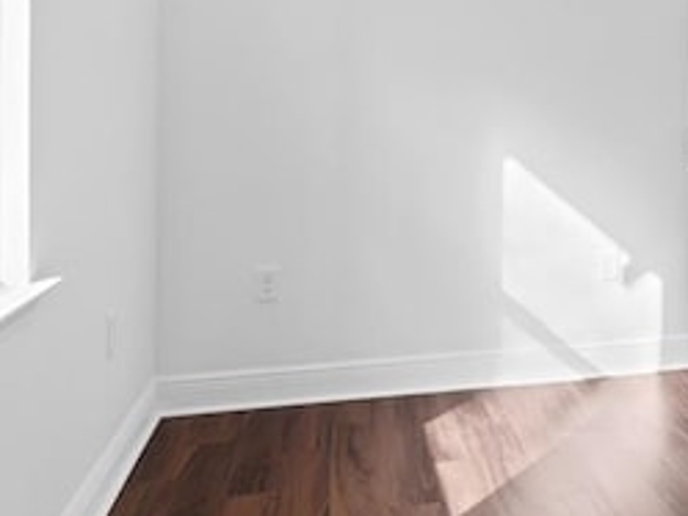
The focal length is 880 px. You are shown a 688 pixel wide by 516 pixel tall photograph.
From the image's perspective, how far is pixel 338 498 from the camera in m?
2.65

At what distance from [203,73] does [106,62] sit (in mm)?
794

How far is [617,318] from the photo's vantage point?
11.5ft

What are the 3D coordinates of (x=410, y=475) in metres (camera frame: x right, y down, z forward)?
(0.22, 0.65, 2.75)

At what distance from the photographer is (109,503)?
2.72 metres

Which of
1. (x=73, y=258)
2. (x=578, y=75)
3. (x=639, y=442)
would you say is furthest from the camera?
(x=578, y=75)

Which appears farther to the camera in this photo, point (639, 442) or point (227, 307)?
point (227, 307)

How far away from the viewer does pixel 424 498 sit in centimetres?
259

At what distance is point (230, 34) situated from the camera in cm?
335

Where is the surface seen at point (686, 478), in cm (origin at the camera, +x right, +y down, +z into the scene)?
(101, 66, 251)

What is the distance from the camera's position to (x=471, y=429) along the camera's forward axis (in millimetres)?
3093

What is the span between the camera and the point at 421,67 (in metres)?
3.38

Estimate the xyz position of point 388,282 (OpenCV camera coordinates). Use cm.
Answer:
(19, 9, 348)

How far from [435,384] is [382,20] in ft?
4.70

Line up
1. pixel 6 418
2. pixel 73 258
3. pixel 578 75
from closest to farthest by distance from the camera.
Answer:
pixel 6 418 < pixel 73 258 < pixel 578 75

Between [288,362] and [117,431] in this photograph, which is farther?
[288,362]

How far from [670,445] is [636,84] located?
4.81ft

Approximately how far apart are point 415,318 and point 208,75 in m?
1.20

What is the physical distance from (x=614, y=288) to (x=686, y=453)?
95cm

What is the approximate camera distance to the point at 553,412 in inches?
125

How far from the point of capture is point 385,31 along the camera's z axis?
3.36 meters

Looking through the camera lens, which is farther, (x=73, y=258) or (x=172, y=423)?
(x=172, y=423)

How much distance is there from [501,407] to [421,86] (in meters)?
1.26
